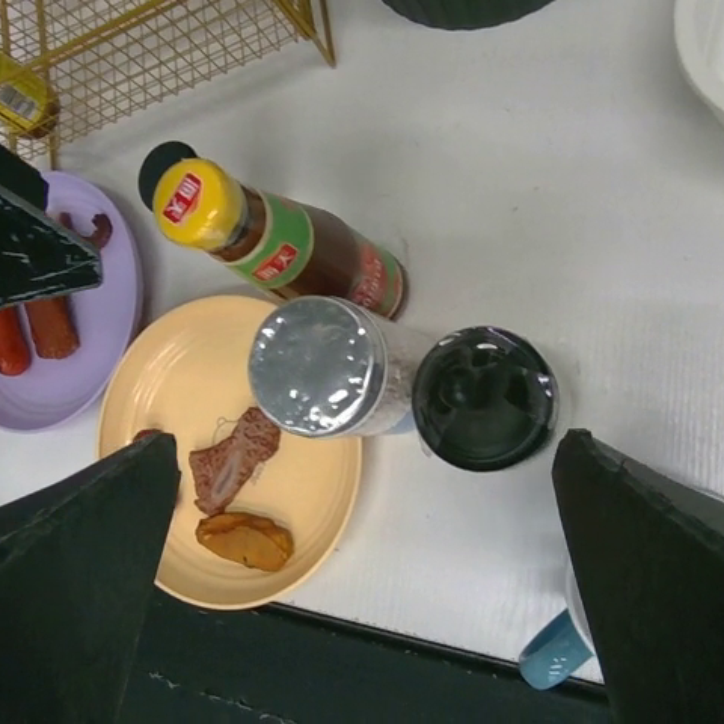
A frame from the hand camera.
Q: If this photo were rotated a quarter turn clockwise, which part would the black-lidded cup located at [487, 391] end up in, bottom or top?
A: bottom
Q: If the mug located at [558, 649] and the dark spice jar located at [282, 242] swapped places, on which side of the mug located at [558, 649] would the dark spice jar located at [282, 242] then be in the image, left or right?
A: right
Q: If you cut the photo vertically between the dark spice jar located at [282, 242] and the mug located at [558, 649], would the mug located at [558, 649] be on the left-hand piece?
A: no
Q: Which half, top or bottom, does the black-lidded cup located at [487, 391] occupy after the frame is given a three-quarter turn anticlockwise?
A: bottom
